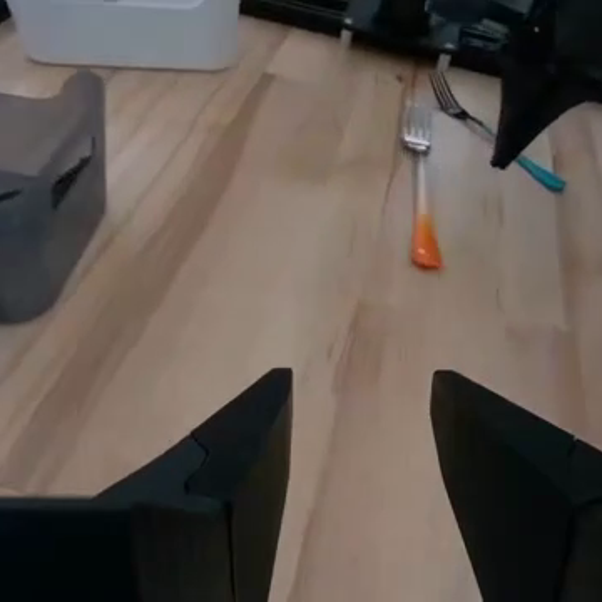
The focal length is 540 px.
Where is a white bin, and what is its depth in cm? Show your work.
Position in the image: (156, 34)
Opposite edges: (19, 35), (236, 35)
Size in the image = 236 - 19 = 217 px
Physical size: about 17.9 cm
Depth = focal length * physical size / size in the image = 540 * 17.9 / 217 = 44.5 cm
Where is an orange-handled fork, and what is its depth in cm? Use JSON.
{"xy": [420, 114], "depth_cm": 50.0}
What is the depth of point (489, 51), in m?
0.57
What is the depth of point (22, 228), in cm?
24.8
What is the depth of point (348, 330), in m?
0.32
